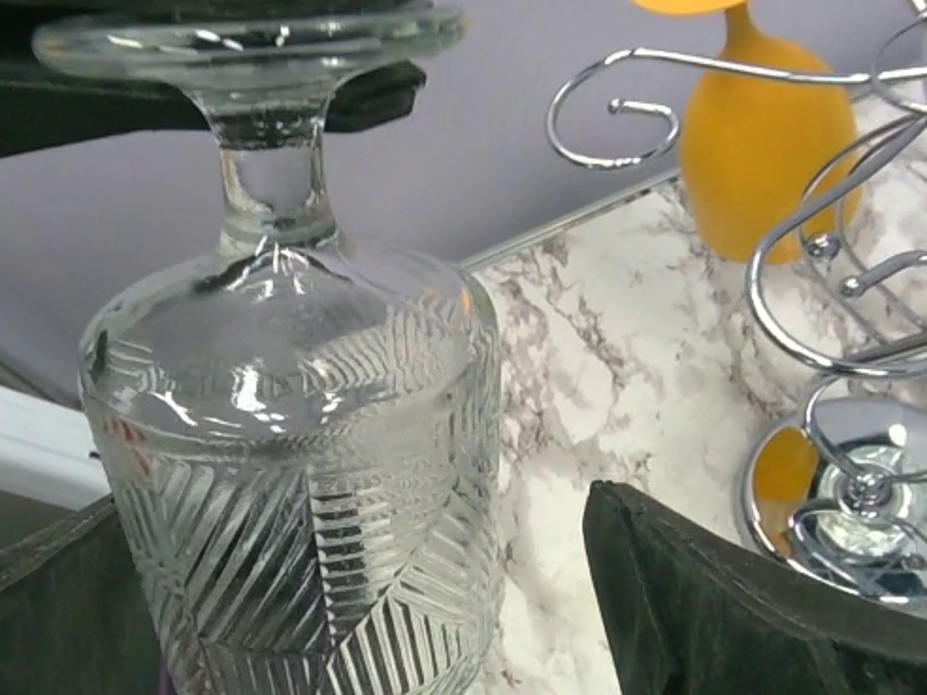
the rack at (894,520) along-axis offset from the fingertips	145 mm
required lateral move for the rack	Right
